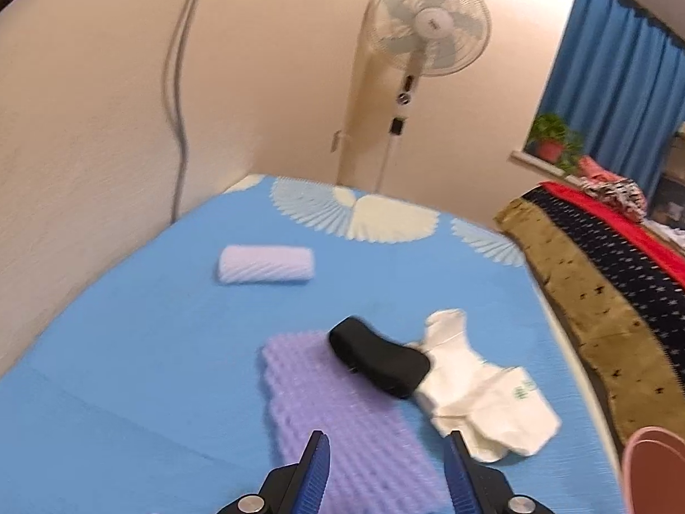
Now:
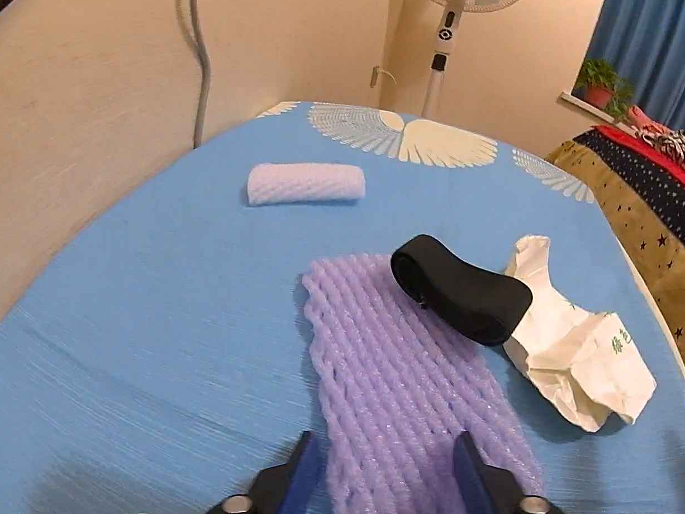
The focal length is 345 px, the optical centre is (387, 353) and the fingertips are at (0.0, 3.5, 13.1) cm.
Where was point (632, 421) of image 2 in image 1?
[530, 453]
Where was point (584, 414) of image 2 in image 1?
[483, 449]
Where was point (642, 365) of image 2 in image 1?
[545, 407]
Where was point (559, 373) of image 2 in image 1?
[459, 418]
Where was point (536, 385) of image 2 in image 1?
[442, 428]
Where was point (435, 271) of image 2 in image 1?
[359, 345]
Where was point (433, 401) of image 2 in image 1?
[359, 439]
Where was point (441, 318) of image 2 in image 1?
[368, 379]
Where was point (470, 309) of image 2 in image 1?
[383, 373]
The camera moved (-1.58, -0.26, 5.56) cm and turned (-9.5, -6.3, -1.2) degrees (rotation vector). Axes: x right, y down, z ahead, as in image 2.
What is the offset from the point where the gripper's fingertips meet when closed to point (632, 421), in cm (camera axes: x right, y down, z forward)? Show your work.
In image 1: (530, 453)
Lens distortion: too large to triangulate
Depth ~ 14.5 cm
Right of the camera ~ 12.8 cm
Down from the camera ~ 3.6 cm
Offset = (right, down, depth) - fingertips = (12.8, 3.6, 14.5) - (0.0, 3.5, 13.1) = (12.8, 0.1, 1.4) cm
Between the fingers? no
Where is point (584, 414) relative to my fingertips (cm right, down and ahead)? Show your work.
In image 1: (483, 449)
Lens distortion: too large to triangulate
Depth ~ 14.5 cm
Right of the camera ~ 9.5 cm
Down from the camera ~ 2.9 cm
Offset = (right, down, depth) - fingertips = (9.5, 2.9, 14.5) - (0.0, 3.5, 13.1) = (9.5, -0.6, 1.4) cm
Between the fingers? no
